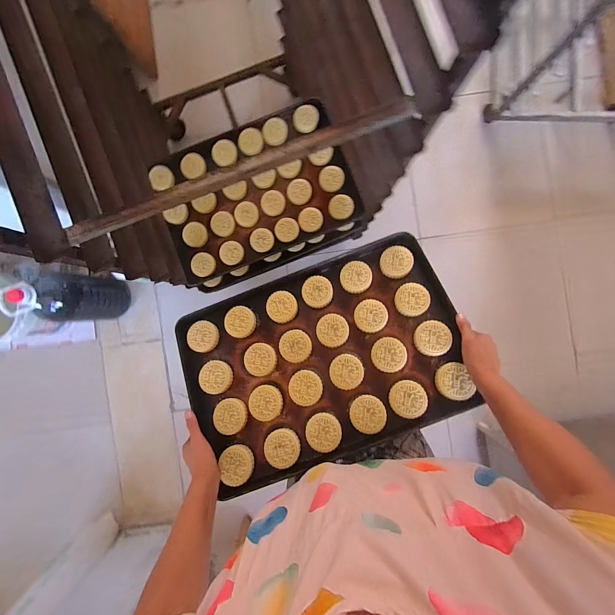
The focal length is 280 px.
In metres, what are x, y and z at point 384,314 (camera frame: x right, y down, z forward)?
(0.166, 0.014, 0.605)

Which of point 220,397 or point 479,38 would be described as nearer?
point 479,38

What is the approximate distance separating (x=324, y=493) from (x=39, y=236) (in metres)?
0.512

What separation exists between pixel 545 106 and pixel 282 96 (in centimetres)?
107.2

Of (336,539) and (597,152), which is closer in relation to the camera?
(336,539)

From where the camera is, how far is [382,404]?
55.8cm

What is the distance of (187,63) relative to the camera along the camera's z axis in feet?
4.521

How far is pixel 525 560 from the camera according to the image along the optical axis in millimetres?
198

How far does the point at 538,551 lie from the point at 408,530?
3.53 inches

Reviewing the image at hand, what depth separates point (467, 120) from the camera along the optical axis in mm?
1130

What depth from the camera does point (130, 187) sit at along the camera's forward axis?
2.257 ft

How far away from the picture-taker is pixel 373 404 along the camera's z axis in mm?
558

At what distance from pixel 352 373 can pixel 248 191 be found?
2.093 ft

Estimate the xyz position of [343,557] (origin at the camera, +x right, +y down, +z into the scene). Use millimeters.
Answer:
(27, 191, 214)

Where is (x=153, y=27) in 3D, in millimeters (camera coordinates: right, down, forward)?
(-728, -1326, 1325)

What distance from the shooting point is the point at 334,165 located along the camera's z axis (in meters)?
0.833

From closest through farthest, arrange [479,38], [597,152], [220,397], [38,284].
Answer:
[479,38]
[220,397]
[38,284]
[597,152]

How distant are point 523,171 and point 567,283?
52.1cm

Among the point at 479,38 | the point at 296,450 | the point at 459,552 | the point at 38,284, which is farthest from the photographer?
the point at 38,284

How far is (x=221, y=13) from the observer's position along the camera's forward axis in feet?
4.229

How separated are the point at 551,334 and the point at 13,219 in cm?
175.2

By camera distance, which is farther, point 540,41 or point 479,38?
point 540,41

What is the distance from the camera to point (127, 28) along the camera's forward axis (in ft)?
3.542
